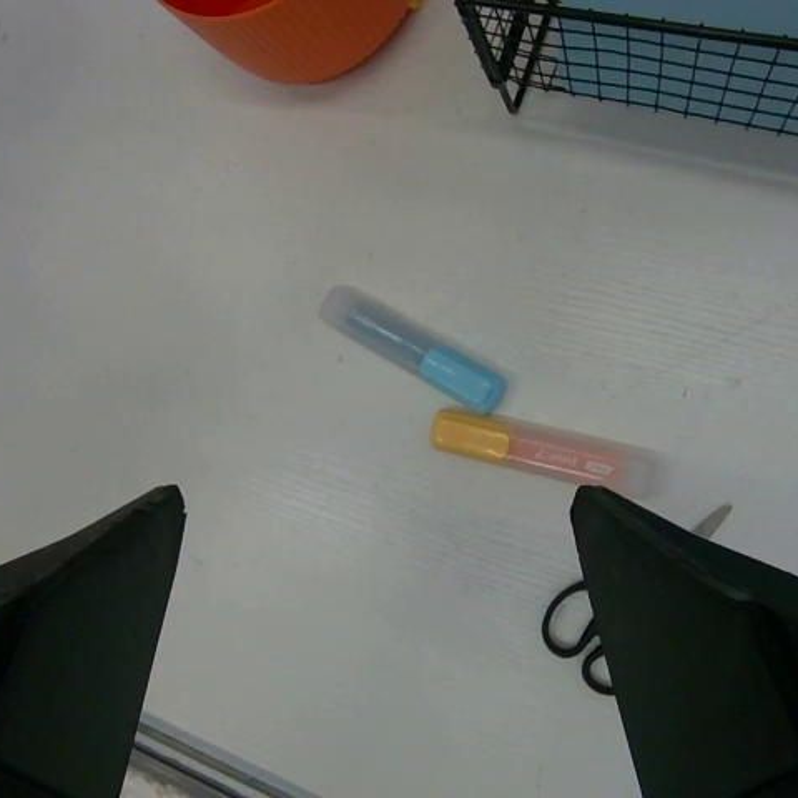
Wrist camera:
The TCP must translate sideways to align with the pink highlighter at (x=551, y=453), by 9.0 cm to the right.
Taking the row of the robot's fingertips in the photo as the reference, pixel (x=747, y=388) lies above it.
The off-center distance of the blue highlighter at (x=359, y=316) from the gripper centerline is 1.1 cm to the left.
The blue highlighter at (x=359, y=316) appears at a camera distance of 39.0 cm.
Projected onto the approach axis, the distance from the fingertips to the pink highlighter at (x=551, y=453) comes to 12.6 cm.
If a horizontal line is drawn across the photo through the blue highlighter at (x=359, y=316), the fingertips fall below it.
